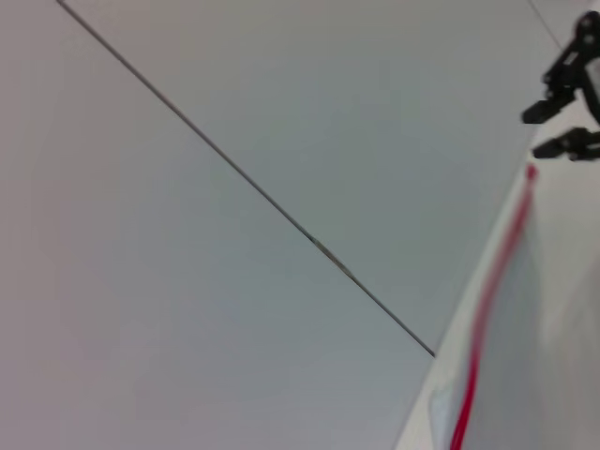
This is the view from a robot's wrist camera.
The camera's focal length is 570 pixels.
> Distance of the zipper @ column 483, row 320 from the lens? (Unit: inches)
About 19.4 inches from the camera.
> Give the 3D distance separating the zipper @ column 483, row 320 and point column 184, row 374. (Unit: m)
0.261 metres or so.
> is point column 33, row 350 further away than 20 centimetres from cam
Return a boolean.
True
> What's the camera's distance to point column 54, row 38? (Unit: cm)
Looks like 34.5 centimetres.
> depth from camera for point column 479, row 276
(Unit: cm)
The depth is 53.5 centimetres.
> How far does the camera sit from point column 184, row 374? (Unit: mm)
It's about 384 millimetres away.
